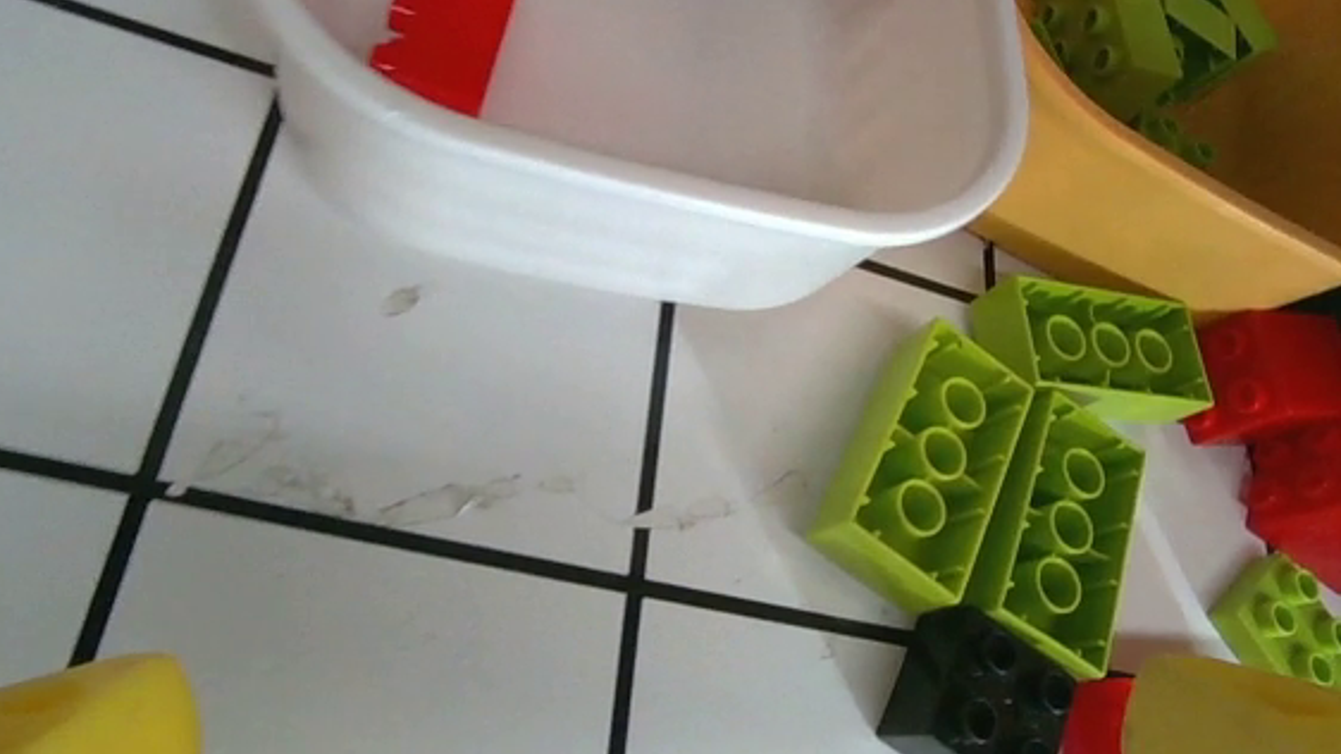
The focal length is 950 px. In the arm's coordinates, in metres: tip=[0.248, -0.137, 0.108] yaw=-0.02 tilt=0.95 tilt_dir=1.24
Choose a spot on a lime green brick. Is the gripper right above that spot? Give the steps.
Lime green brick: pixel (917, 483)
Spot straight below the gripper: (445, 740)
Offset right in the picture ≈ 0.098 m
Offset up in the picture ≈ 0.055 m
Picture right, in the arm's axes = (cos(yaw), sin(yaw)) = (cos(-0.02), sin(-0.02)) = (1.000, -0.020)
Picture up, in the arm's axes = (-sin(yaw), cos(yaw)) = (0.020, 1.000)
Move = offset right · picture right + offset up · picture up = 0.098 · (1.000, -0.020) + 0.055 · (0.020, 1.000) = (0.099, 0.053) m
New position = tip + move = (0.248, -0.137) + (0.099, 0.053) = (0.347, -0.084) m
Distance to move = √(0.099² + 0.053²) = 0.112 m
Lined up (within 0.02 m)? 0.112 ≥ 0.02, so no
